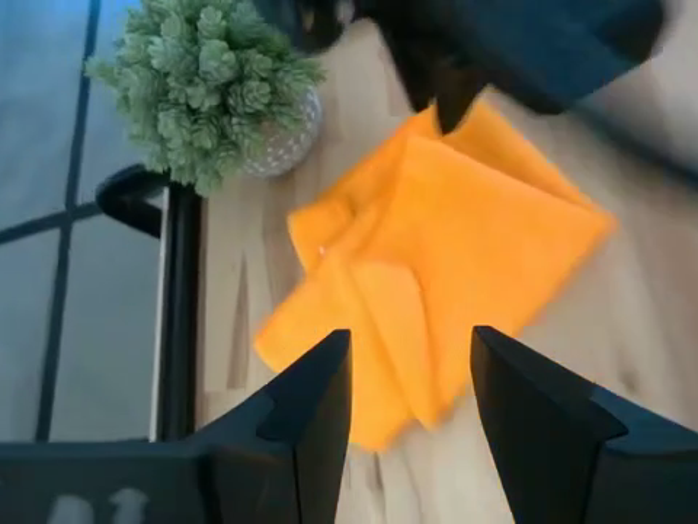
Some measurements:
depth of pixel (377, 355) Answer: ~29.7 centimetres
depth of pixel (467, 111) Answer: ~24.5 centimetres
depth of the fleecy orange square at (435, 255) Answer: ~30.5 centimetres
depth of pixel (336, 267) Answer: ~31.7 centimetres
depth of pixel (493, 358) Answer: ~8.8 centimetres
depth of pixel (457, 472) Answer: ~27.6 centimetres
